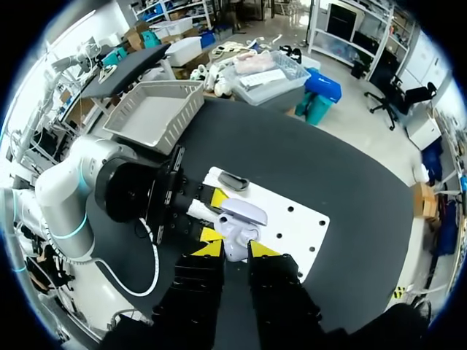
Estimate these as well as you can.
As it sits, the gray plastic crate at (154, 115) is 3.3 in tall.
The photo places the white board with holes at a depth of 11.6 in.
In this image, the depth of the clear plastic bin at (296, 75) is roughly 22.8 in.
